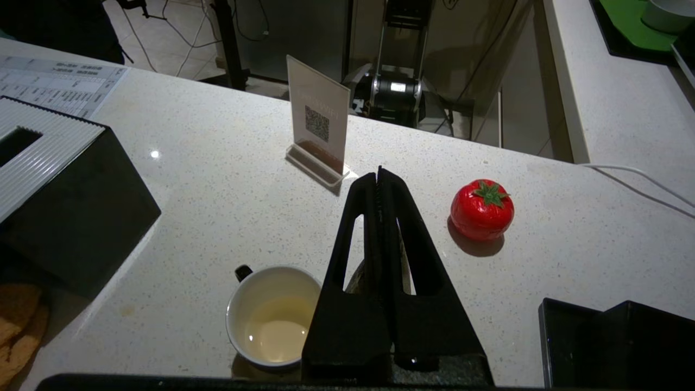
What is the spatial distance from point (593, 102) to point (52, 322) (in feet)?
3.020

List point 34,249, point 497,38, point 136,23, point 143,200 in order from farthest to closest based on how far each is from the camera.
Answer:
point 136,23 > point 497,38 > point 143,200 > point 34,249

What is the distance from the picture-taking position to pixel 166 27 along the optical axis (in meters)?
2.255

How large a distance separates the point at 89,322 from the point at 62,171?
0.179 m

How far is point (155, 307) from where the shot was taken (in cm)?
40.3

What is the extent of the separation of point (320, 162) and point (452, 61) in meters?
1.407

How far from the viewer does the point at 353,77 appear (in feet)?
5.537

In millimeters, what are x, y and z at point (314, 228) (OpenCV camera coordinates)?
(-47, 43, 476)

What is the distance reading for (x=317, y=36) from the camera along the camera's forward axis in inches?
59.85

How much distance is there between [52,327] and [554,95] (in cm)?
101.3

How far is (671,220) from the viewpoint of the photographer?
512 mm

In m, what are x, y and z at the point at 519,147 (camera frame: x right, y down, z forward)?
(0.493, -0.143, 1.005)

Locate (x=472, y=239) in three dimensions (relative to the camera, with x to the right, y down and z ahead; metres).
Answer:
(0.169, 0.058, 0.476)

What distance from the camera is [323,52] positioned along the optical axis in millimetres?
1583

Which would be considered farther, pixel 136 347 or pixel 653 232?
pixel 653 232

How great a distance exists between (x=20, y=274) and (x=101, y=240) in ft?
0.320

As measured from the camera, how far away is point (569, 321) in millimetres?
405

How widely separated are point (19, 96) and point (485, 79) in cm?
167.6

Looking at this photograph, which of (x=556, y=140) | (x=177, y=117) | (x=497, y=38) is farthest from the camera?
(x=497, y=38)

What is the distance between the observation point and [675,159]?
23.09 inches

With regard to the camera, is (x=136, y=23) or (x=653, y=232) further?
(x=136, y=23)

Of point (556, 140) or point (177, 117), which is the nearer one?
point (177, 117)

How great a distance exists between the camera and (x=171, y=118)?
58.6 cm
